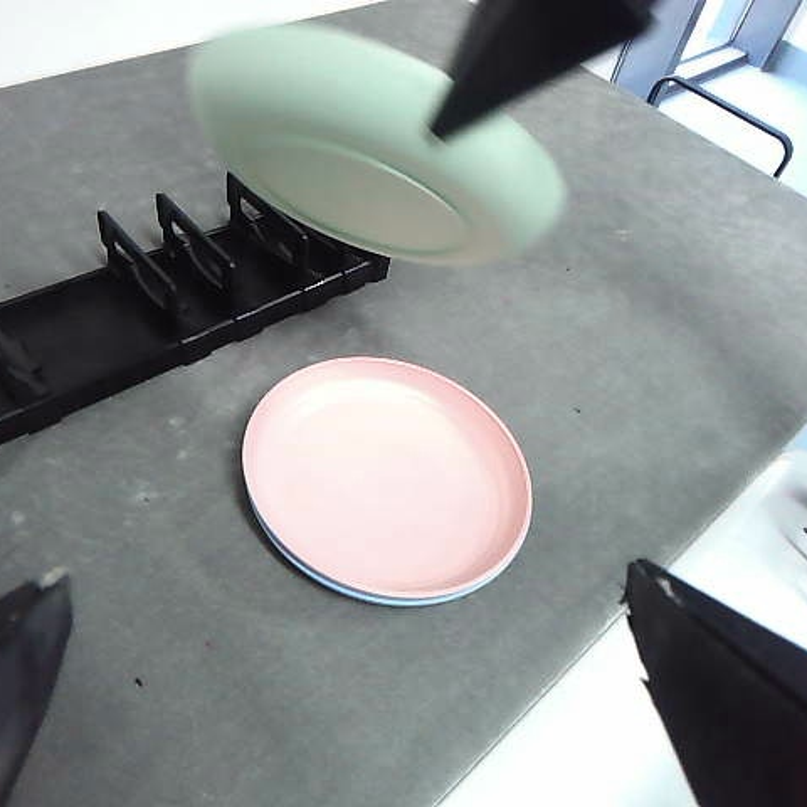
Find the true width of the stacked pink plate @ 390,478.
0.20 meters, roughly.
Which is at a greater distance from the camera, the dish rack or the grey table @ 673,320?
That would be the grey table.
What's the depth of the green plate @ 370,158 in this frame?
0.36 meters.
